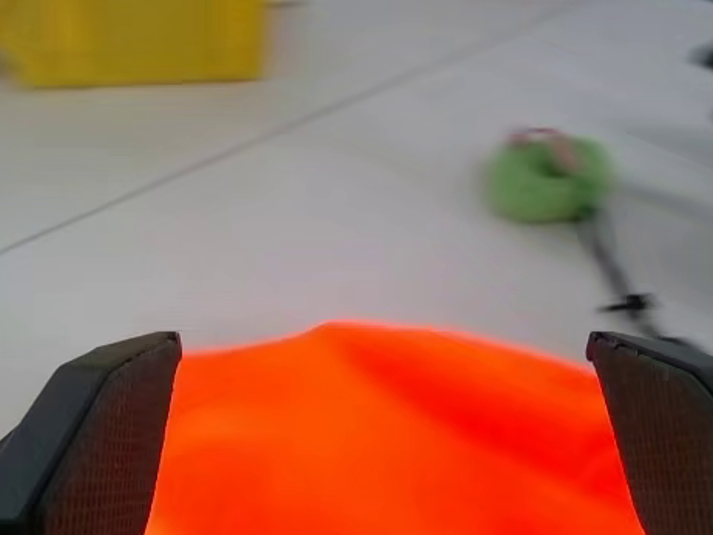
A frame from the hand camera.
Identify the one closer to the camera: pixel (25, 463) or pixel (388, 376). Format: JSON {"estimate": "pixel (25, 463)"}
How far from the camera would you say pixel (377, 467) is in centimeters? Format: JSON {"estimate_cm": 18.3}
I'd like the distance from the camera to pixel (391, 82). Report lengths in centimeters. Format: JSON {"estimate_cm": 40.7}
Which lies at a shorter distance from the camera: pixel (97, 33) or pixel (687, 380)? Format: JSON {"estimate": "pixel (687, 380)"}
What distance separates pixel (352, 458) from the camera in centimeters? Format: JSON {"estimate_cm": 18.4}
how far is pixel (25, 463) from pixel (352, 458) in real life
Report lengths in centimeters. Format: JSON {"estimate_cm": 13.4}
How much is the distance from pixel (377, 467) to pixel (391, 82) in centimeters? Format: JSON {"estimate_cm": 28.9}
